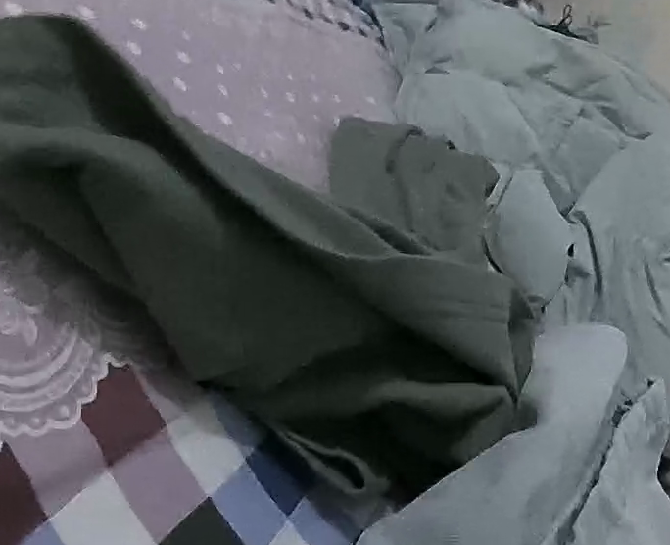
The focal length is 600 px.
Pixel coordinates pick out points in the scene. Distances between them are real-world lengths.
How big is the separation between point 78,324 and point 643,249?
0.563 meters

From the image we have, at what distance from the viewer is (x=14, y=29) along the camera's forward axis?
0.139 metres

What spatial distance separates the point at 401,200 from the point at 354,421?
21.6cm

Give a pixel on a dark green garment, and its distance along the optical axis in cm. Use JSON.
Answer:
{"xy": [248, 260], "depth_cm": 16.4}

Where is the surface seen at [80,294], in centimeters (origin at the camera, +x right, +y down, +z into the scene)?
(-7.4, 0.3, 16.4)

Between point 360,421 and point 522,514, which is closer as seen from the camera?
point 522,514

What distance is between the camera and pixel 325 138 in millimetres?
441

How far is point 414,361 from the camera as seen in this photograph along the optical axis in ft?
0.693

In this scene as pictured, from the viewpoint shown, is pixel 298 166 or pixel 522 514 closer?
pixel 522 514

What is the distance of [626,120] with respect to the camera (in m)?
0.732

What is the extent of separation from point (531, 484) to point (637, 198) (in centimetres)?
53.9

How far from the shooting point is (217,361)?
177mm

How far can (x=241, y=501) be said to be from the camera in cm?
17.6

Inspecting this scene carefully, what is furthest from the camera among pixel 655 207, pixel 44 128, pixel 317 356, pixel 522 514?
pixel 655 207

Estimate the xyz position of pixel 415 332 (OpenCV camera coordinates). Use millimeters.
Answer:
(28, 21, 205)

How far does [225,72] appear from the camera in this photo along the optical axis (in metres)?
0.340

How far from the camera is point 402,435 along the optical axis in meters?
0.218

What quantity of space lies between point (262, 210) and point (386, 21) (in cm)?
72.6
